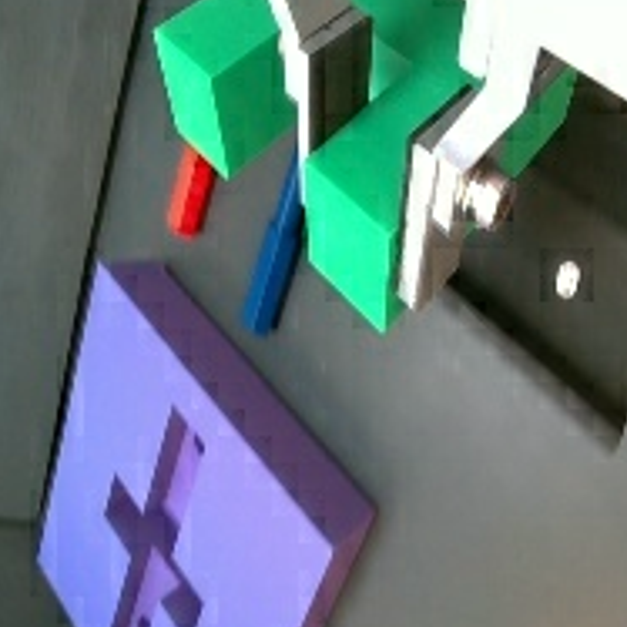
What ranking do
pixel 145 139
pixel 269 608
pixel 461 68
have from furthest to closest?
pixel 145 139 → pixel 269 608 → pixel 461 68

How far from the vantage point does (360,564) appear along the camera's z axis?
33.9 centimetres

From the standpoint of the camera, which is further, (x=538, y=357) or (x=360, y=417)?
(x=360, y=417)

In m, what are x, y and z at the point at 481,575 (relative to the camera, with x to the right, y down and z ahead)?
(0.096, 0.112, 0.291)

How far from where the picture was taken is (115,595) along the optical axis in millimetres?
406

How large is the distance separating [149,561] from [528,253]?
328 millimetres

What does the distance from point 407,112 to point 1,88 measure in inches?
14.94

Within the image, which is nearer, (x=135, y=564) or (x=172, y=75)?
(x=172, y=75)

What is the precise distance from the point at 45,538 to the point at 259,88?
15.88 inches

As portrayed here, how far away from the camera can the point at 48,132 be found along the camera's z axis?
43.3 cm

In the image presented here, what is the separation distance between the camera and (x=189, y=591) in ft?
1.288

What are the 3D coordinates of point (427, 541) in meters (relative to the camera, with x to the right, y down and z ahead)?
(0.069, 0.103, 0.309)

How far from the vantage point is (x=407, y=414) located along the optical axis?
1.022ft

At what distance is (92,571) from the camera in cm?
42.2

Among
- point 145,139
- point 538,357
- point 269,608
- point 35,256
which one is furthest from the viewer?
point 35,256

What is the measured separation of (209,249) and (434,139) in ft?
0.980

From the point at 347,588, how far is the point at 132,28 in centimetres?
35.3

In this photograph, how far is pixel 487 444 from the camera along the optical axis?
0.284 metres

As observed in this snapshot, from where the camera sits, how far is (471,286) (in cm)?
27.8

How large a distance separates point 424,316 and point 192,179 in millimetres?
180

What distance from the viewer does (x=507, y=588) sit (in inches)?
11.14

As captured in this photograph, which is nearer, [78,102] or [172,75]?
[172,75]

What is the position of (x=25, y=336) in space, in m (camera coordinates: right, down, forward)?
(-0.263, 0.016, 0.492)
